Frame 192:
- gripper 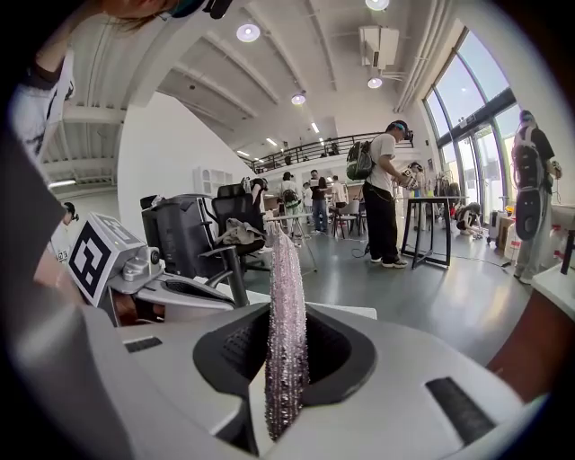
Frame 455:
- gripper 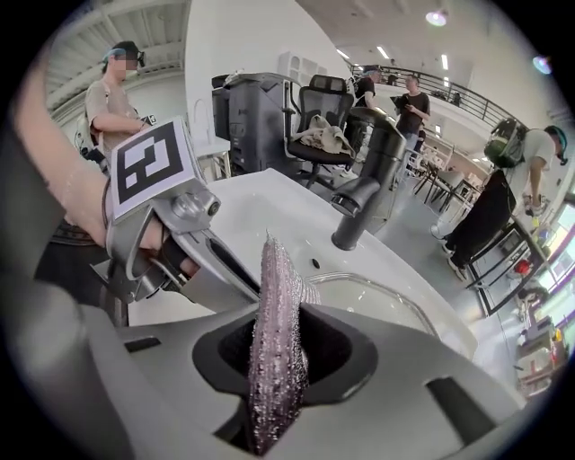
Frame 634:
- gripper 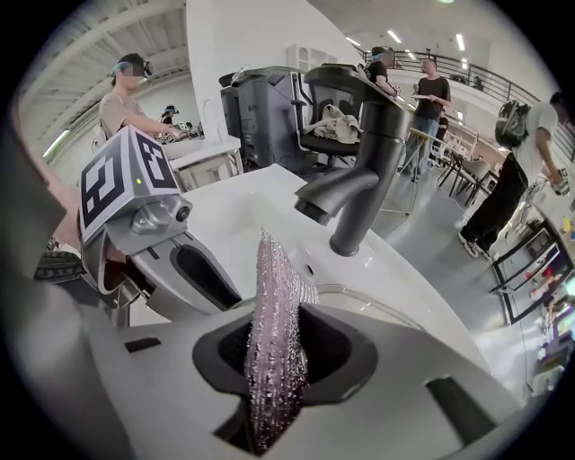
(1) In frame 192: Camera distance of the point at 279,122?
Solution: About 4.89 m
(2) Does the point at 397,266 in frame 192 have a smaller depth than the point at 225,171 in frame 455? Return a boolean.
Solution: False
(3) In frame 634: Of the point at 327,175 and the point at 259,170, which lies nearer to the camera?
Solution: The point at 327,175
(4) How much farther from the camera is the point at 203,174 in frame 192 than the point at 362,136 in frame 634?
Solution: 2.31 m
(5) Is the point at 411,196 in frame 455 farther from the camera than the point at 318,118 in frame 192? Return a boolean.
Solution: False
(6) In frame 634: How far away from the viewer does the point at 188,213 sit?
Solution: About 0.12 m
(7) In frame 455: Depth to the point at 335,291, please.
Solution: About 0.17 m
